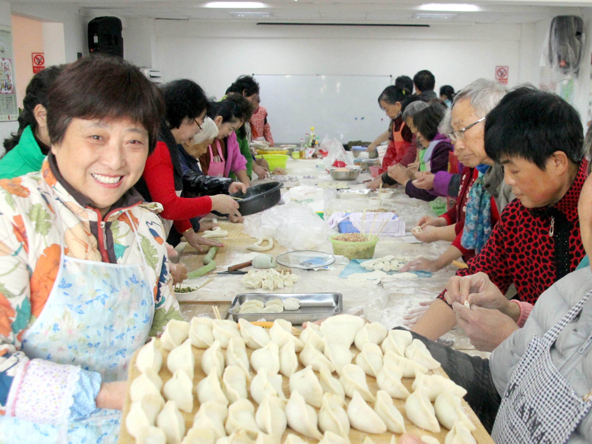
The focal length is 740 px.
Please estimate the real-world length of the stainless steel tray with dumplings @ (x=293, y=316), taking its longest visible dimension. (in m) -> 0.3 m
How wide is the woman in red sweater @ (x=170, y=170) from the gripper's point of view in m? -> 0.4 m
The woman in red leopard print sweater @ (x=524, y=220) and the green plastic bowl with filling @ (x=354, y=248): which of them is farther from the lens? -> the green plastic bowl with filling
